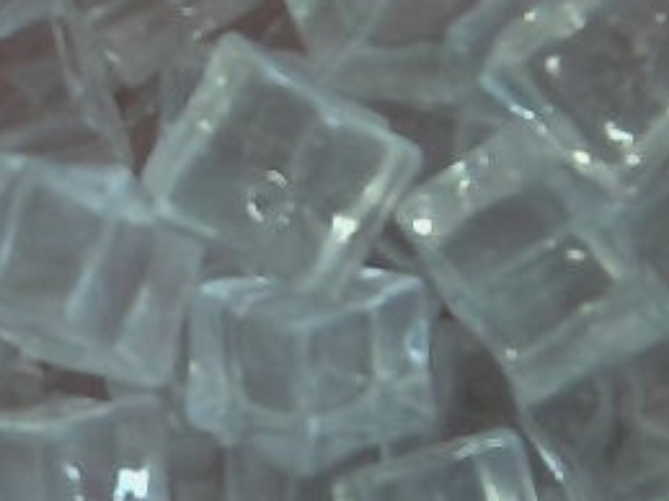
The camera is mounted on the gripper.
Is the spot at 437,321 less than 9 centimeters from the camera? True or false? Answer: False.
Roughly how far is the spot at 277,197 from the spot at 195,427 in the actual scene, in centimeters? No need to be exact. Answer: Around 3 centimeters.
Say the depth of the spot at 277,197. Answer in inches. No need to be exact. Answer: Around 6 inches.
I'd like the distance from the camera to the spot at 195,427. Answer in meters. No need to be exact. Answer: Around 0.15 meters.
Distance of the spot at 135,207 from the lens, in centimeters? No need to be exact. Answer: Around 14 centimeters.
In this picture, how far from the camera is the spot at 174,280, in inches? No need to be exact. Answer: Around 6 inches.
